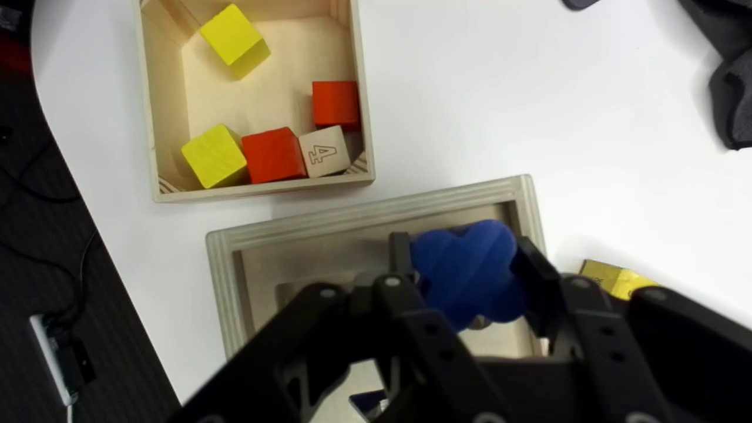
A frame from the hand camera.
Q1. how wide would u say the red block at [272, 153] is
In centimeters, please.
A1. 3.2

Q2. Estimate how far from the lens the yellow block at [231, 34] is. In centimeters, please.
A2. 28.2

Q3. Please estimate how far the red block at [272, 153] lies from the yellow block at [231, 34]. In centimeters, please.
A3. 9.2

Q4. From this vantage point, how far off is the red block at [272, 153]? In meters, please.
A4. 0.255

